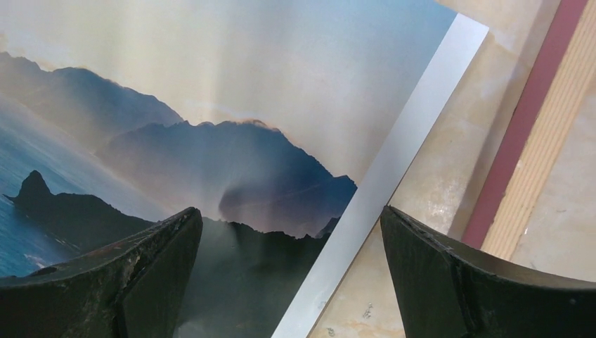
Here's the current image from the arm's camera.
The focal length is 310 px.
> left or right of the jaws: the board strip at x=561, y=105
right
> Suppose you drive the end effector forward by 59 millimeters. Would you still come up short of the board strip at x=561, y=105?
no
